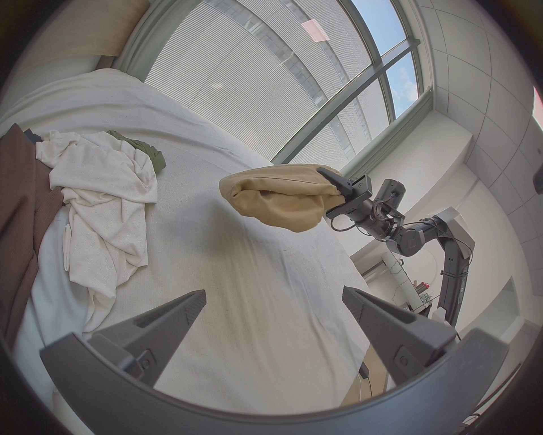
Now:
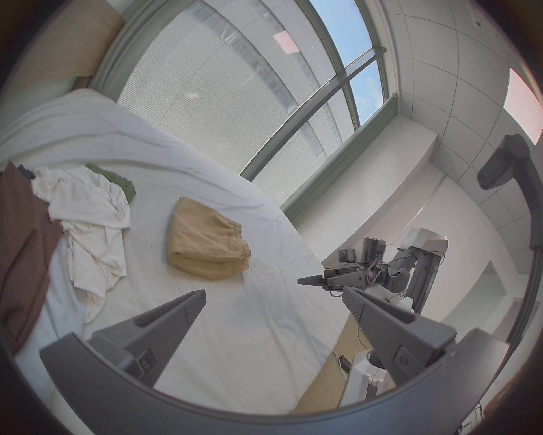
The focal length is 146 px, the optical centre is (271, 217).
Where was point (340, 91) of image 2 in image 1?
[375, 81]
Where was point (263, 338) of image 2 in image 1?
[309, 344]
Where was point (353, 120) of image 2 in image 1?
[388, 112]
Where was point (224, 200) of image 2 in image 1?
hidden
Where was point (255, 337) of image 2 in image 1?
[301, 343]
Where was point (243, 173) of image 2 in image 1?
[273, 161]
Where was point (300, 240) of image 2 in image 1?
[332, 234]
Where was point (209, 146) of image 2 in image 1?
[239, 131]
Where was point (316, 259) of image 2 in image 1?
[346, 255]
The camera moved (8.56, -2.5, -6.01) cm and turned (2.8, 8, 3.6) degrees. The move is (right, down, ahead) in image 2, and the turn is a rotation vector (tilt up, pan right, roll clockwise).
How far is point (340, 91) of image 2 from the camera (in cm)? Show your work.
Match in image 1: (375, 81)
Lens distortion: too large to triangulate
Depth by eye: about 125.7 cm
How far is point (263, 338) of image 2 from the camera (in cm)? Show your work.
Match in image 1: (309, 344)
Lens distortion: too large to triangulate
Depth by eye: about 30.9 cm
